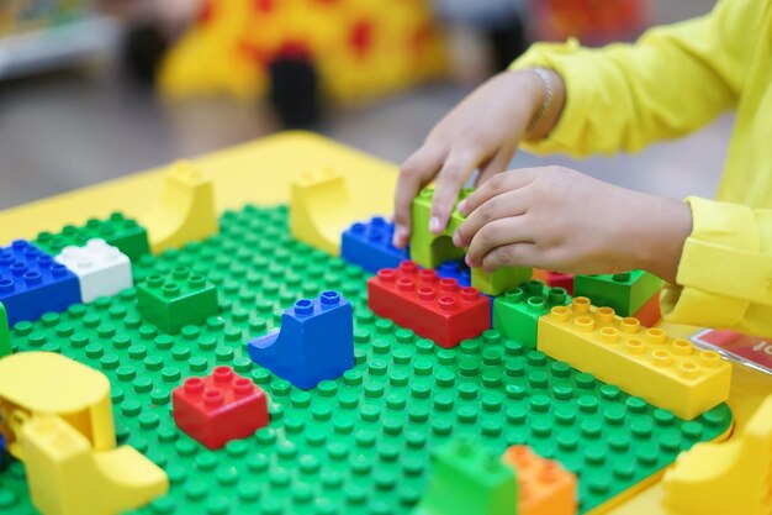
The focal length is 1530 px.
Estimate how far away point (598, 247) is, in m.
0.567
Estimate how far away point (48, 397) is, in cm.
51.2
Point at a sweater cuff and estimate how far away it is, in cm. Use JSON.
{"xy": [718, 268], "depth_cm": 55.5}
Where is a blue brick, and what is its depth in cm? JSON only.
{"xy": [310, 342], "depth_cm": 55.9}
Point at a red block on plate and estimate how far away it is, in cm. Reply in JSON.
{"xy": [428, 304], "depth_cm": 59.9}
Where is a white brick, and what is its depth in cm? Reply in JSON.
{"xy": [98, 268], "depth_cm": 63.6}
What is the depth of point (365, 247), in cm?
66.4
